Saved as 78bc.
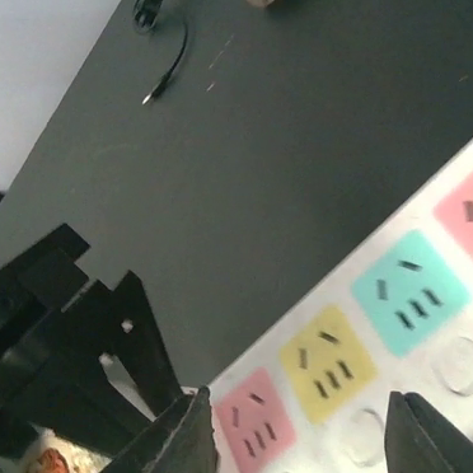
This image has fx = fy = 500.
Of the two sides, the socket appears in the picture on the right.
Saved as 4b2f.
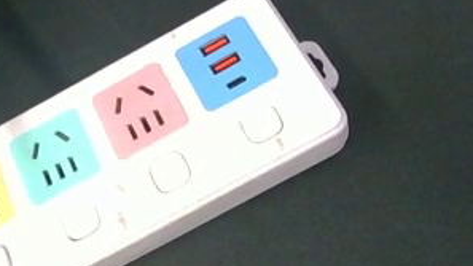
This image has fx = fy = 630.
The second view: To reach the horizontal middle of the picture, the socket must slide right.
